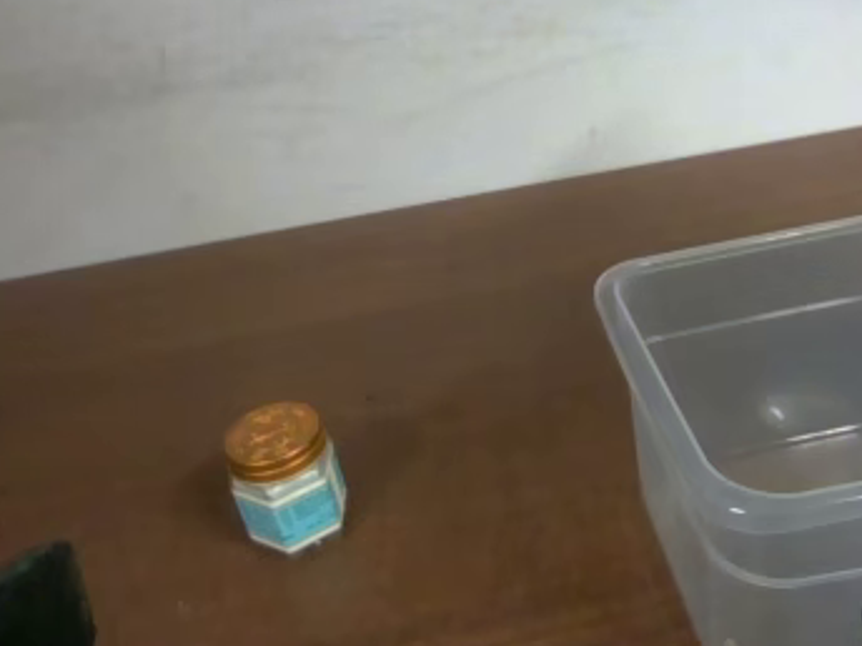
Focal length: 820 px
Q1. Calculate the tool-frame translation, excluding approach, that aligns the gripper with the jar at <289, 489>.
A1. 3.0 inches to the left, 5.3 inches down

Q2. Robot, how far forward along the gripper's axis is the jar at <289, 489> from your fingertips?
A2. 7.0 inches

